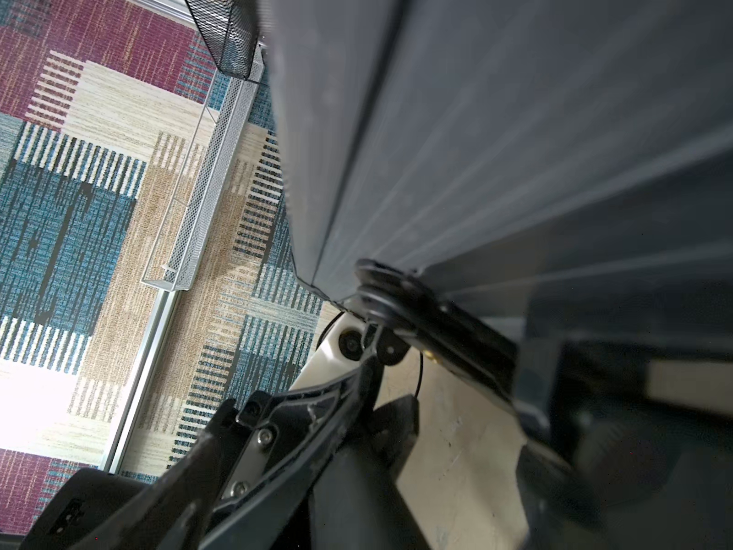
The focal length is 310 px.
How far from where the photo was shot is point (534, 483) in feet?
0.258

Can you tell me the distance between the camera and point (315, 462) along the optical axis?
0.104 meters

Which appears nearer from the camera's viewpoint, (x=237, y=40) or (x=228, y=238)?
(x=237, y=40)

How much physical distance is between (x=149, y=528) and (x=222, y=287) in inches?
24.29

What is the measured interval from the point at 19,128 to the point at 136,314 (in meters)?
0.379

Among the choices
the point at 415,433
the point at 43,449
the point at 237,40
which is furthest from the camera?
the point at 43,449

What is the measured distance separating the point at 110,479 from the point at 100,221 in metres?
0.596

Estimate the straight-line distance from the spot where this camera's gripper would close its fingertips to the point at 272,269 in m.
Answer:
0.591

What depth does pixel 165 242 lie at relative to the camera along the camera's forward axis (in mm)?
611

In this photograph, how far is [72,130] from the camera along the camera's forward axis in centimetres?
58.6

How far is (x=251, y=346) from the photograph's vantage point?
640mm

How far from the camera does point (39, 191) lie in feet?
1.883

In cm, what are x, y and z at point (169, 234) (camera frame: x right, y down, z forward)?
(-38.9, -7.5, 61.2)

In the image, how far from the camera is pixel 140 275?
1.974 feet

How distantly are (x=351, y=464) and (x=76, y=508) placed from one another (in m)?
0.157

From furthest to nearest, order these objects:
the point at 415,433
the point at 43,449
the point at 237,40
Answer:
the point at 43,449 > the point at 237,40 > the point at 415,433

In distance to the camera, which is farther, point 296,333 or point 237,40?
point 296,333

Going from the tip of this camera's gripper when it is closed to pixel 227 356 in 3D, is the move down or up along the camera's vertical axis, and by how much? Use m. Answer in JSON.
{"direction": "down", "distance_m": 0.104}

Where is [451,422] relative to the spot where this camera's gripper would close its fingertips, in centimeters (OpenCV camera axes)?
(6.5, 5.7, 14.6)

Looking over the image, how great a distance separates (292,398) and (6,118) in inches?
32.08

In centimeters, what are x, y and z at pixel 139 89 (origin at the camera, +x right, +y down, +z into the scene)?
(-44.8, -34.1, 60.8)

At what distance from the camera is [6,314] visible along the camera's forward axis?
560 mm

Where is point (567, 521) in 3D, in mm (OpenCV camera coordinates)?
(43, 49, 66)

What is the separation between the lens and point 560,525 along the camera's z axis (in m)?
0.069

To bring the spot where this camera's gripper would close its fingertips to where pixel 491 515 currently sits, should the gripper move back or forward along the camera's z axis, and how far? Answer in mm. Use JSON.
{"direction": "forward", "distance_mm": 81}

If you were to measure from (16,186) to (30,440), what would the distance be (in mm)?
429

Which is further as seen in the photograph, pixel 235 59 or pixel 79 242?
pixel 79 242
